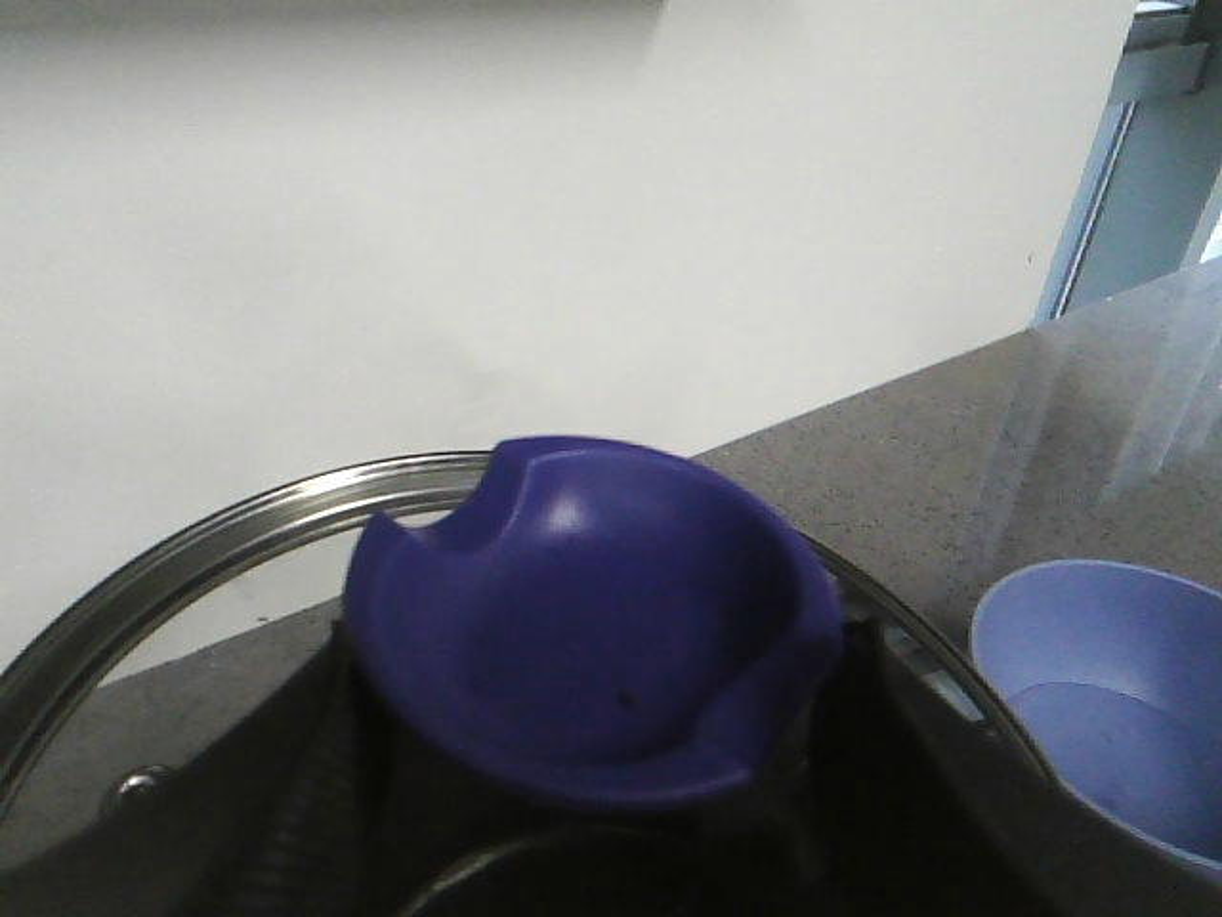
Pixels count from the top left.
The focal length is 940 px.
Measure the width of the blue bowl at (608, 631) from the image. I need it in cm.
Answer: 5.2
How far into the scene is the blue bowl at (608, 631), counting from the camera, in cm?
Answer: 12.1
